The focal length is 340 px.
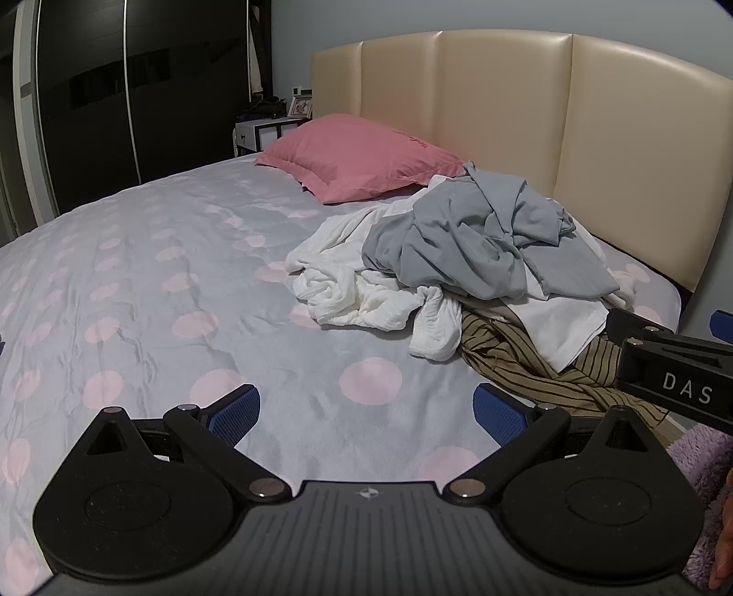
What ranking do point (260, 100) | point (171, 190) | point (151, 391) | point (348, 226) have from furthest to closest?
point (260, 100) > point (171, 190) > point (348, 226) > point (151, 391)

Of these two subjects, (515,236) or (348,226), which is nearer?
(515,236)

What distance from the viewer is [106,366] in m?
0.37

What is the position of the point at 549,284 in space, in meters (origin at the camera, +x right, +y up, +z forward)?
(0.220, 0.028, 0.384)

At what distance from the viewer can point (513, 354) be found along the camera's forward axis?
381 millimetres

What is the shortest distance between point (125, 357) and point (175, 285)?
0.627ft

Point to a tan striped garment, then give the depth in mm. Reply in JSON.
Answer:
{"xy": [517, 372], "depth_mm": 365}

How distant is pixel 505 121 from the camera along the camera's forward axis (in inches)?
33.00

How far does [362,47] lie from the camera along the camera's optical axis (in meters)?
1.17

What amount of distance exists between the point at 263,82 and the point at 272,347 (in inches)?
97.04

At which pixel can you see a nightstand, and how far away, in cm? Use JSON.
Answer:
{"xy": [265, 134], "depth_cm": 162.7}

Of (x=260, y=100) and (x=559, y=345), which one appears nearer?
(x=559, y=345)

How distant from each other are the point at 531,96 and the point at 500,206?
0.60m

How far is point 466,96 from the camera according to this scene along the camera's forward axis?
0.91 m

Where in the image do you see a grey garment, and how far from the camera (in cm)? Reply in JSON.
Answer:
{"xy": [476, 248], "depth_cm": 40.4}

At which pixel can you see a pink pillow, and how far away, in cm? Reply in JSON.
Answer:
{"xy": [362, 155], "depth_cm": 94.8}

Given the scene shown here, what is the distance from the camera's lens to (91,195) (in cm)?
167.6

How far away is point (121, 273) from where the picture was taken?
1.927 ft

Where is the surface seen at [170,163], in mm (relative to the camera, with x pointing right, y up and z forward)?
(-1396, 997, 1939)

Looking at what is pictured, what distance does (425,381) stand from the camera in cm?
38.7

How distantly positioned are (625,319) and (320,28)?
2103 mm
